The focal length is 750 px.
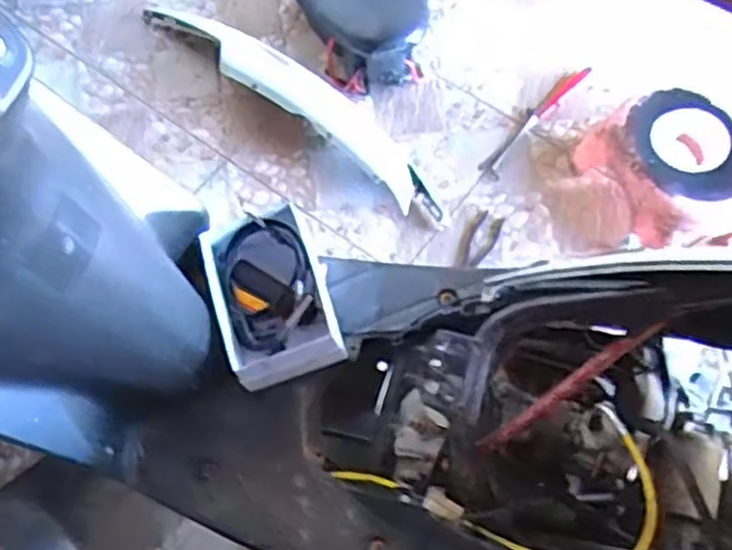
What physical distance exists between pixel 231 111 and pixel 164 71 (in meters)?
0.177

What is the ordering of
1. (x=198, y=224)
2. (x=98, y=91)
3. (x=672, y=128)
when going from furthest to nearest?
1. (x=98, y=91)
2. (x=672, y=128)
3. (x=198, y=224)

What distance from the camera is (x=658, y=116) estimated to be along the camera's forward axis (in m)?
1.335

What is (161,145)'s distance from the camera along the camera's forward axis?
57.14 inches

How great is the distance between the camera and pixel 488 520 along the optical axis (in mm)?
703

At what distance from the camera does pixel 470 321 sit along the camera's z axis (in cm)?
80.7

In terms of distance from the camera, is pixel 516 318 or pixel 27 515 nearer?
pixel 516 318

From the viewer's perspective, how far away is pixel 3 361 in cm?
73.8

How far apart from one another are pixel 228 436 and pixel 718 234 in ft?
2.915

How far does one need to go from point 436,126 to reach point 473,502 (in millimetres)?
974

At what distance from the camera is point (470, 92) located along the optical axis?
1563mm

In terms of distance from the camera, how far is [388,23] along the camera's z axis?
1577 millimetres

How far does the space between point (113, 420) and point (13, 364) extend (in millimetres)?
188

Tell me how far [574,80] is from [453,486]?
3.611 feet

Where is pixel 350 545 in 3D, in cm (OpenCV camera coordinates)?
(-1.9, 31.8, 87.0)

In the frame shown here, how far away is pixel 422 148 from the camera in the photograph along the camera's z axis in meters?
1.458

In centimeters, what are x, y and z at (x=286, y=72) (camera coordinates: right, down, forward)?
(-15.0, -38.1, 140.7)

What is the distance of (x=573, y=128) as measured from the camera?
4.974ft

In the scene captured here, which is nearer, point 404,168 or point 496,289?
point 496,289

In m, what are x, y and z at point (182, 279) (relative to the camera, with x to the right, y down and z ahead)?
(-0.229, 0.006, 0.924)

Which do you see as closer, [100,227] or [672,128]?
[100,227]

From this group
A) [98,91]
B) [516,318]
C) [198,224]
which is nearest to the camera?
[516,318]

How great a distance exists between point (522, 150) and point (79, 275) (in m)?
1.004
